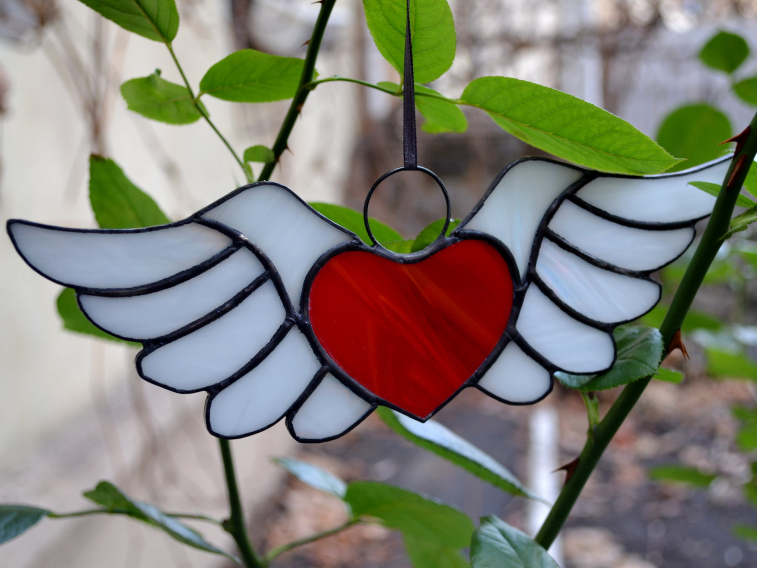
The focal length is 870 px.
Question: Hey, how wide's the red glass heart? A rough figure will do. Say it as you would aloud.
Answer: two inches

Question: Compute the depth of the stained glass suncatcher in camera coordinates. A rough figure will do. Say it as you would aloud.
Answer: nine inches

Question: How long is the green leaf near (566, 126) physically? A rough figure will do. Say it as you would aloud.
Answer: two inches

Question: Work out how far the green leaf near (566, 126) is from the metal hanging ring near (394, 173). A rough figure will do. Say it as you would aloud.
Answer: two inches

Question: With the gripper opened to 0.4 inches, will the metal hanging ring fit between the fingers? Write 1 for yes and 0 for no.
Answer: 0

